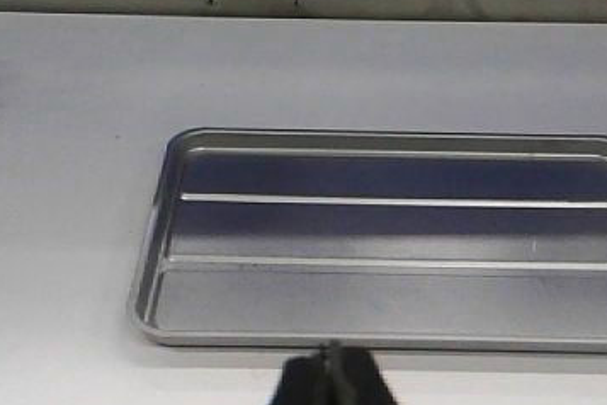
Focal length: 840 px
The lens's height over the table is 23.9 centimeters.
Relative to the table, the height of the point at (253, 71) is 0.0 centimeters.
